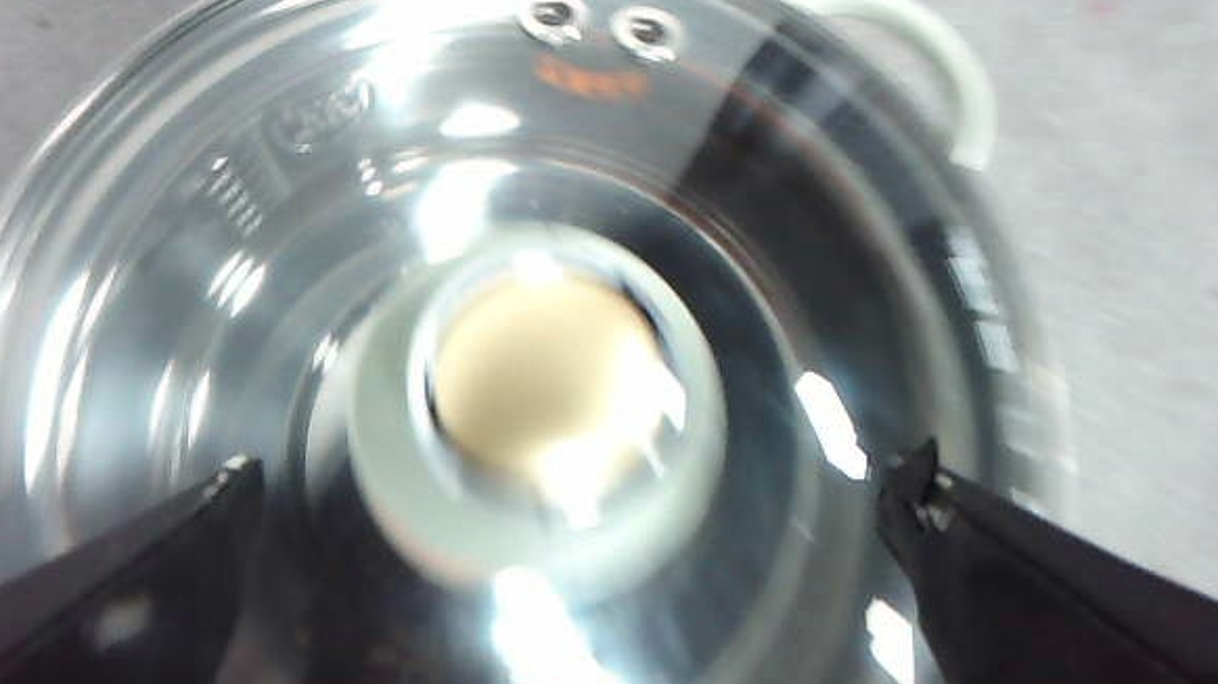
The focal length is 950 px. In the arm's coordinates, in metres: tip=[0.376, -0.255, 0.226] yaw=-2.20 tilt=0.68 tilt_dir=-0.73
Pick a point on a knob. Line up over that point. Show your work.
Knob: pixel (553, 390)
Going straight down, the gripper lands at: (561, 512)
Gap right in the image ≈ -0.003 m
Gap up in the image ≈ 0.019 m
Image right, in the arm's axes = (cos(yaw), sin(yaw)) = (cos(-2.20), sin(-2.20)) = (-0.589, -0.808)
Image up, in the arm's axes = (-sin(yaw), cos(yaw)) = (0.808, -0.589)
Move = gap right · image right + gap up · image up = -0.003 · (-0.589, -0.808) + 0.019 · (0.808, -0.589) = (0.017, -0.009) m
Target = tip + move = (0.376, -0.255) + (0.017, -0.009) = (0.393, -0.264) m
Length of the move = √(0.017² + (-0.009)²) = 0.019 m
Lined up before moving (within 0.02 m)? 0.019 < 0.02, so yes
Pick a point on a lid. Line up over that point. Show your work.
Lid: pixel (310, 168)
Going straight down, the gripper lands at: (561, 512)
Gap right in the image ≈ -0.065 m
Gap up in the image ≈ 0.099 m
Image right, in the arm's axes = (cos(yaw), sin(yaw)) = (cos(-2.20), sin(-2.20)) = (-0.589, -0.808)
Image up, in the arm's axes = (-sin(yaw), cos(yaw)) = (0.808, -0.589)
Move = gap right · image right + gap up · image up = -0.065 · (-0.589, -0.808) + 0.099 · (0.808, -0.589) = (0.118, -0.006) m
Target = tip + move = (0.376, -0.255) + (0.118, -0.006) = (0.494, -0.261) m
Length of the move = √(0.118² + (-0.006)²) = 0.118 m
Lined up before moving (within 0.02 m)? 0.118 ≥ 0.02, so no
